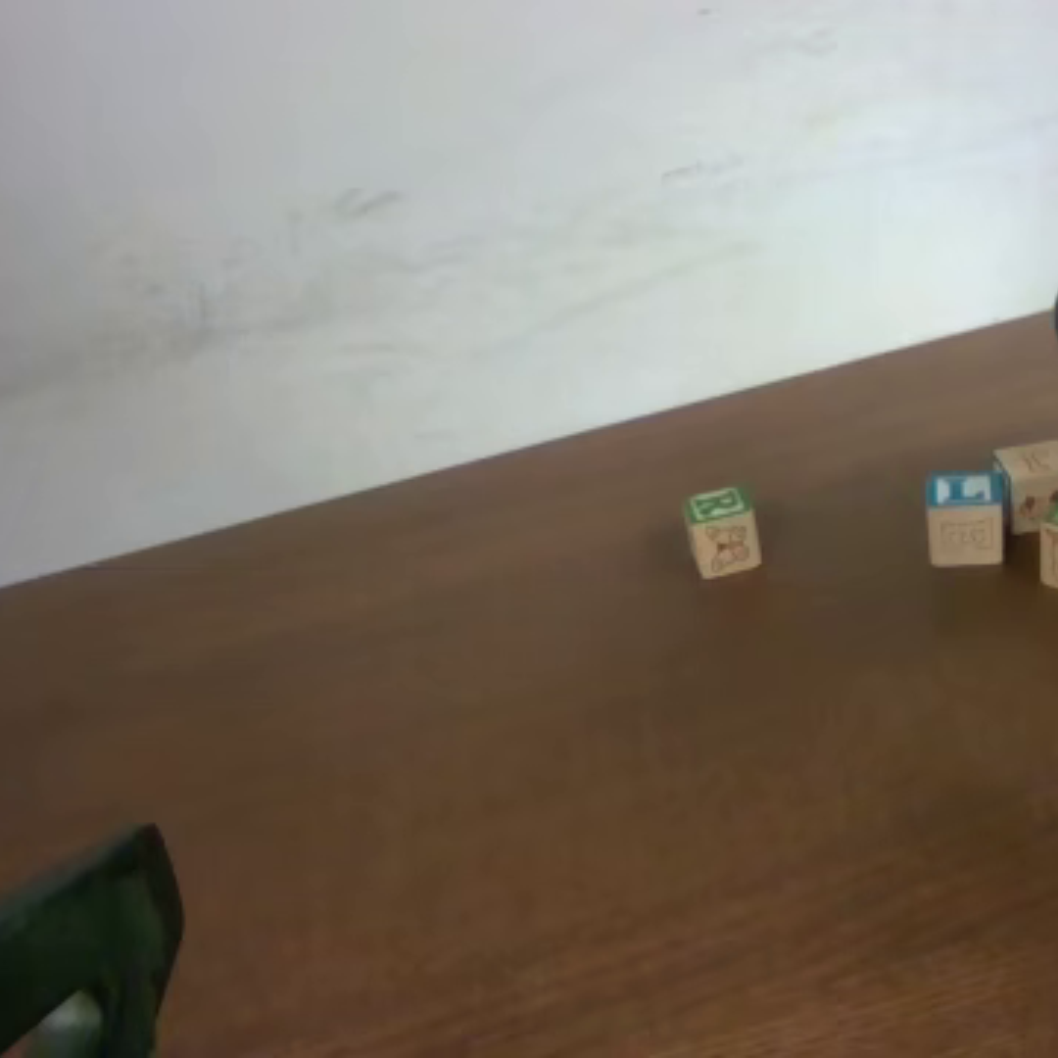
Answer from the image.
<question>Is the blue-faced cube at pixel (959, 495) too wide to fit between the fingers when they open to 0.7 inches? Return a boolean.</question>
<answer>True</answer>
<question>Which direction must the blue-faced cube at pixel (959, 495) be moved, horizontally, to be centred in the photograph?</question>
<answer>left</answer>
